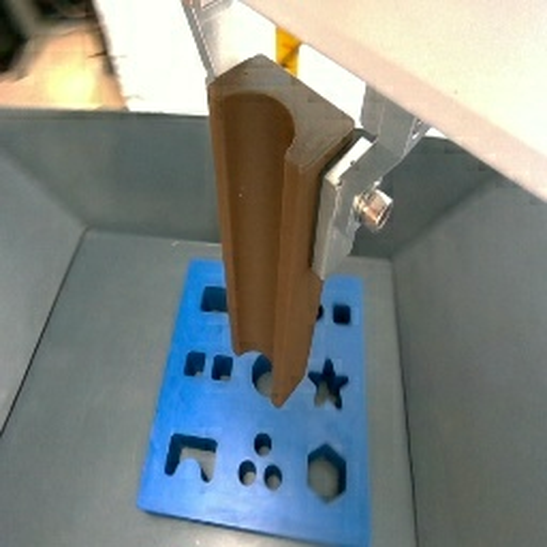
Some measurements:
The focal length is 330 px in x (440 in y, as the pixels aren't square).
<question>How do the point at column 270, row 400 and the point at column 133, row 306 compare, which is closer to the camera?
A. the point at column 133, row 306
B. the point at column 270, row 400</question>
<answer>B. the point at column 270, row 400</answer>
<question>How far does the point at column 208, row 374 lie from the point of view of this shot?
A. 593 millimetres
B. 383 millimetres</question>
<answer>B. 383 millimetres</answer>
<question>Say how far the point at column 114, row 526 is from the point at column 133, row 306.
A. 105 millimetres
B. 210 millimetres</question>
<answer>B. 210 millimetres</answer>
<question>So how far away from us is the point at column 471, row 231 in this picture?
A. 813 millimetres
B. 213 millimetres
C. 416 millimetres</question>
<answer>C. 416 millimetres</answer>
